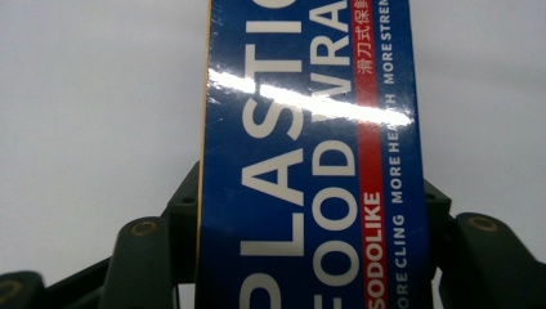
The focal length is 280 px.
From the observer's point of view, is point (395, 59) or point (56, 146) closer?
point (395, 59)

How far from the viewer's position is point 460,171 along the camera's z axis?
4.65 inches

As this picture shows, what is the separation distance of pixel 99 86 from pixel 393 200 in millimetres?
126

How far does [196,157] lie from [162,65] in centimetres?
4.5

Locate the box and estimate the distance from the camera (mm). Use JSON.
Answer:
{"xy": [309, 129], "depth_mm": 59}

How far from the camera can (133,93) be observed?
122 millimetres

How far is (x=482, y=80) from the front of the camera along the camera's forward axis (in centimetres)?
12.5

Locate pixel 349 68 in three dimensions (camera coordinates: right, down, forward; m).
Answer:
(0.017, -0.019, 0.061)

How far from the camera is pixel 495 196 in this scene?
11.7cm

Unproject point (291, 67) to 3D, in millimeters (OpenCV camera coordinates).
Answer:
(4, -19, 61)

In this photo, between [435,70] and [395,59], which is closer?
[395,59]

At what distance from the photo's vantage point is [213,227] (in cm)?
5.6

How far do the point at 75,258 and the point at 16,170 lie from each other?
4.5 centimetres

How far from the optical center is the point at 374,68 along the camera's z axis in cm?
6.1

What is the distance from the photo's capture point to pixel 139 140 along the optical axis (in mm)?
119

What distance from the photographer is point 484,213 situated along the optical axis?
11.5 centimetres

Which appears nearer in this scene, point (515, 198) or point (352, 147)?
point (352, 147)
